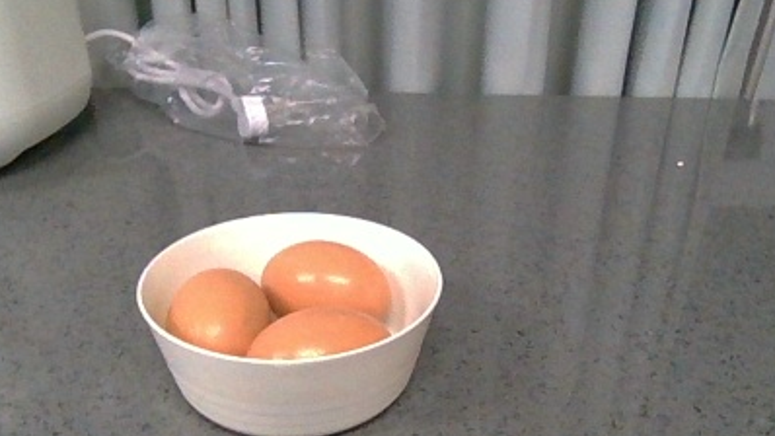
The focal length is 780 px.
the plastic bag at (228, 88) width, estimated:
7.0 centimeters
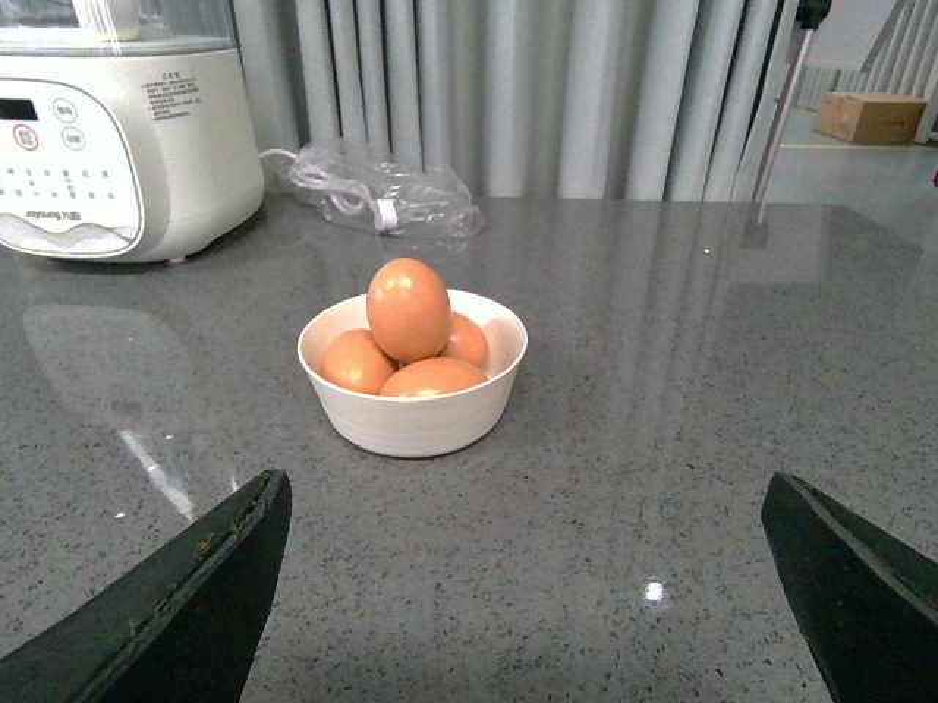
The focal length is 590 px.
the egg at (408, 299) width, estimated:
4.1 centimeters
